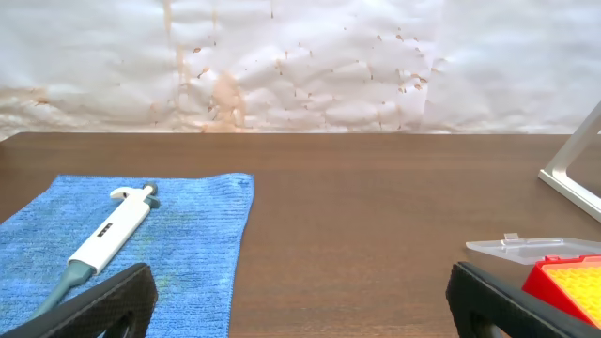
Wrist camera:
Measured from the camera, pixel (382, 232) sits behind pixel (318, 284) by 67 mm.
Seen from the camera, pixel (215, 303) lies at a depth of 280 mm.
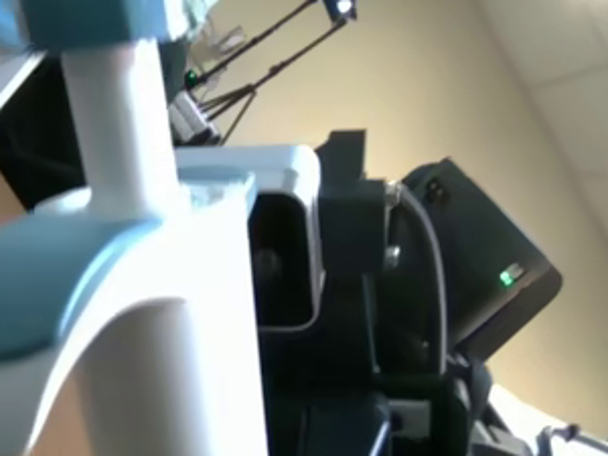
Measured from the camera, pixel (489, 161) sits behind pixel (311, 43) by 766 mm.
Seen from the camera, pixel (606, 35) lies at a depth of 4093 mm.
